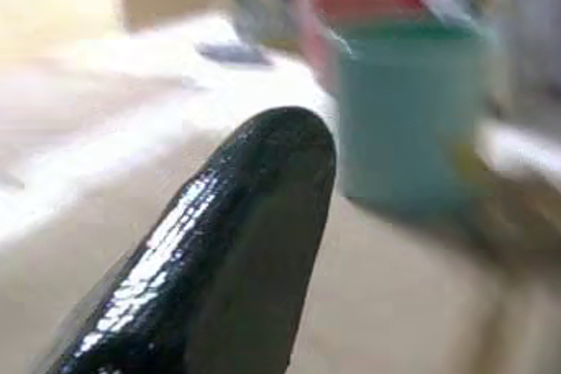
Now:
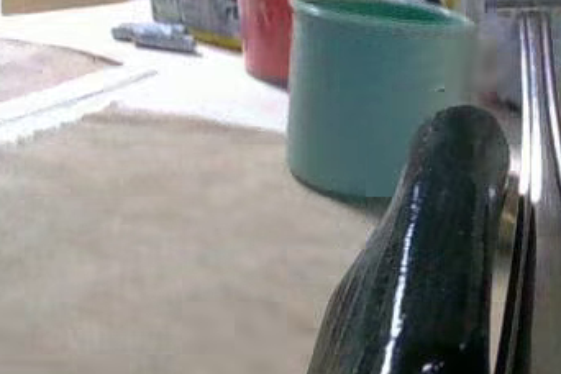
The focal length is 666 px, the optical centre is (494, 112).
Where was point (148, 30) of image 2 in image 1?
[227, 47]
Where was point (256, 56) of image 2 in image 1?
[319, 68]
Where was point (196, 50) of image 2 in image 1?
[269, 60]
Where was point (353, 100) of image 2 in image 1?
[384, 125]
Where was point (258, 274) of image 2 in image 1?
hidden
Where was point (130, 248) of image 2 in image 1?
hidden
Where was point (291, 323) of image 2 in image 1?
[314, 354]
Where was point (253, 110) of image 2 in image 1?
hidden
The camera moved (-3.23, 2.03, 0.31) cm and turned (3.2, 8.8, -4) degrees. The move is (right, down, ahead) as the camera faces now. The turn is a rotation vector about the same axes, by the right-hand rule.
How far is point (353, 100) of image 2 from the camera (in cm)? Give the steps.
Same point in image 1: (384, 125)
Lens distortion: small
Corrected for the turn = (384, 125) rotated by (-3.2, -8.8, 4) degrees = (273, 152)
Parallax in x = 273 − 353 = -80 px
Pixels from centre = 273 − 494 = -221 px
Depth = (focal length × move right − pixels from centre × move ahead) / parallax = (666 × (-3.23) − (-221) × 0.31) / (-80) = (-2151.18 − (-68.51)) / (-80) = -2082.67 / (-80) = 26.0 cm
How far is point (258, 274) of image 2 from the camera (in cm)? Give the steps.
Same point in image 1: hidden, so can't triangulate
Estimated depth ≈ 19.7 cm
